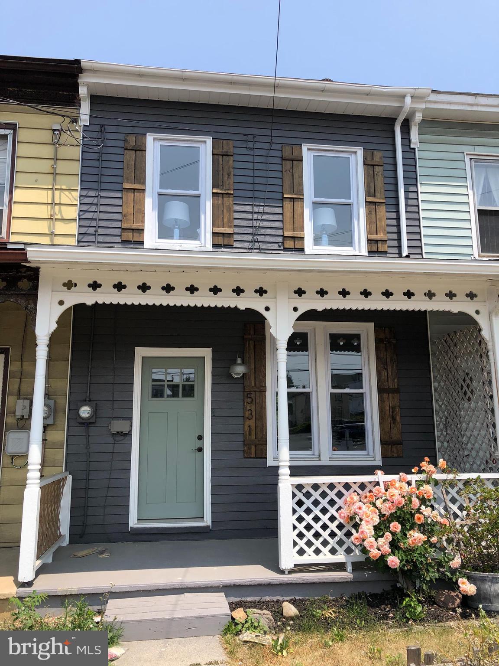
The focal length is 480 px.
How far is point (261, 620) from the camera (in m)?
3.959
